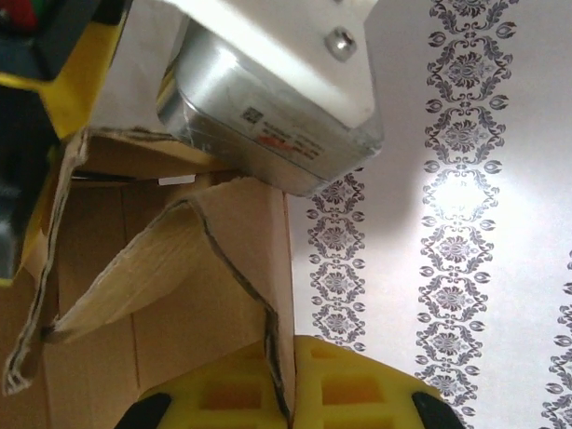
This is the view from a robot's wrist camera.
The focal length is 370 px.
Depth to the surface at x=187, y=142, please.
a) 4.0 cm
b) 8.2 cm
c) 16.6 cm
b
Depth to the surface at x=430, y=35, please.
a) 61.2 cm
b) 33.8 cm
b
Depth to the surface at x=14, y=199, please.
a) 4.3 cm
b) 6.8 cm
b
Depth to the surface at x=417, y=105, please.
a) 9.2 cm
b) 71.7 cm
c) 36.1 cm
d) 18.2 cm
c
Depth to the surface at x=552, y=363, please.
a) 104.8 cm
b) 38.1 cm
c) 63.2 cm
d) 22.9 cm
b
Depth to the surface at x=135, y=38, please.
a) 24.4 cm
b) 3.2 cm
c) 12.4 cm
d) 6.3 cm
a
